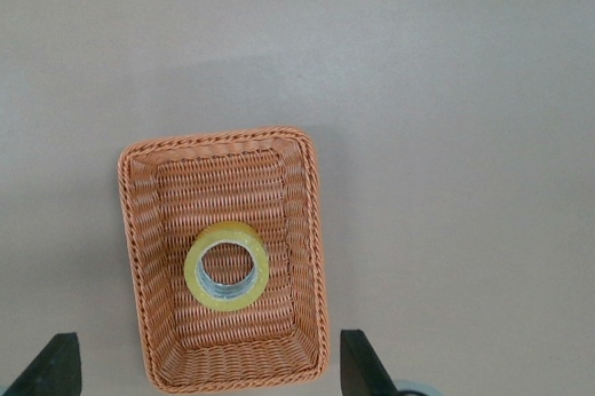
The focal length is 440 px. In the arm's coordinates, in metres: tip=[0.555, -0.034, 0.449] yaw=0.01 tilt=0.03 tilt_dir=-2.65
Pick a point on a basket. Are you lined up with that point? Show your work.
Basket: pixel (184, 184)
Where the gripper would land: (238, 179)
Error right in the image ≈ -0.073 m
Error up in the image ≈ -0.006 m
Image right, in the arm's axes = (cos(yaw), sin(yaw)) = (cos(0.01), sin(0.01)) = (1.000, 0.010)
Image up, in the arm's axes = (-sin(yaw), cos(yaw)) = (-0.010, 1.000)
Move = error right · image right + error up · image up = -0.073 · (1.000, 0.010) + (-0.006) · (-0.010, 1.000) = (-0.073, -0.007) m
New position = tip + move = (0.555, -0.034) + (-0.073, -0.007) = (0.482, -0.041) m
Distance to move = √((-0.073)² + (-0.007)²) = 0.073 m
Lined up (within 0.02 m)? 0.073 ≥ 0.02, so no
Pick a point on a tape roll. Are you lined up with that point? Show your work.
Tape roll: pixel (222, 297)
Where the gripper would land: (238, 179)
Error right in the image ≈ -0.020 m
Error up in the image ≈ -0.150 m
Image right, in the arm's axes = (cos(yaw), sin(yaw)) = (cos(0.01), sin(0.01)) = (1.000, 0.010)
Image up, in the arm's axes = (-sin(yaw), cos(yaw)) = (-0.010, 1.000)
Move = error right · image right + error up · image up = -0.020 · (1.000, 0.010) + (-0.150) · (-0.010, 1.000) = (-0.018, -0.150) m
New position = tip + move = (0.555, -0.034) + (-0.018, -0.150) = (0.537, -0.184) m
Distance to move = √((-0.018)² + (-0.150)²) = 0.151 m
Lined up (within 0.02 m)? 0.151 ≥ 0.02, so no
